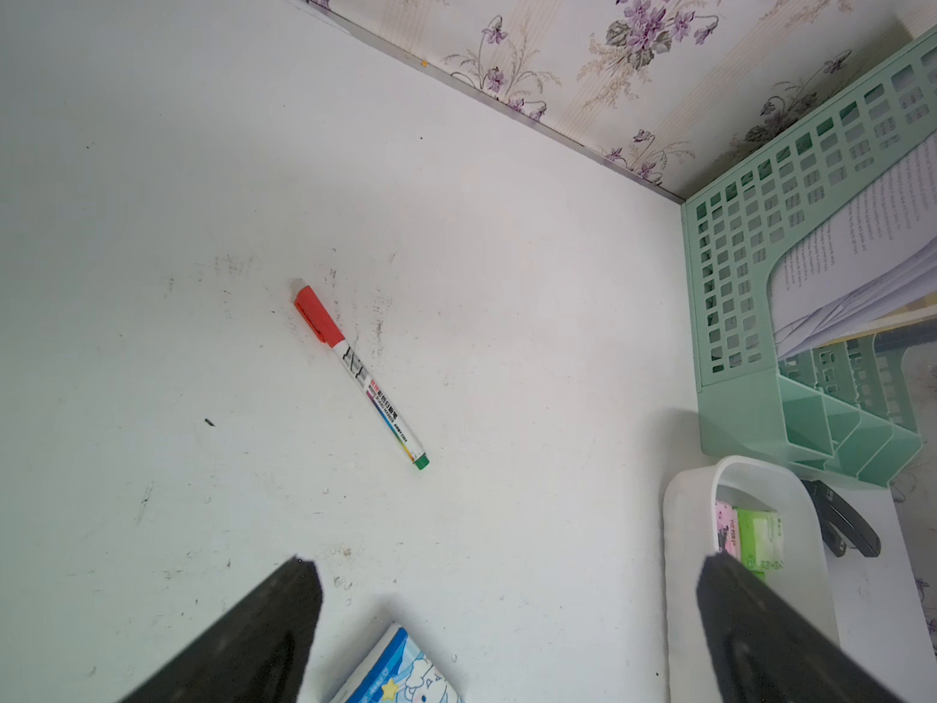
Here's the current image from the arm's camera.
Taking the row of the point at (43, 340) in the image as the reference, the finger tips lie below it.
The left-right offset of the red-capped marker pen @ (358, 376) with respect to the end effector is 4.2 inches left.
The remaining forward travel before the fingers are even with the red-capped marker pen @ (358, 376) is 7.1 inches.
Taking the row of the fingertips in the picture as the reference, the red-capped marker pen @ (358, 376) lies above it.
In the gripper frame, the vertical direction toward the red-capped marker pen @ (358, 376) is down.
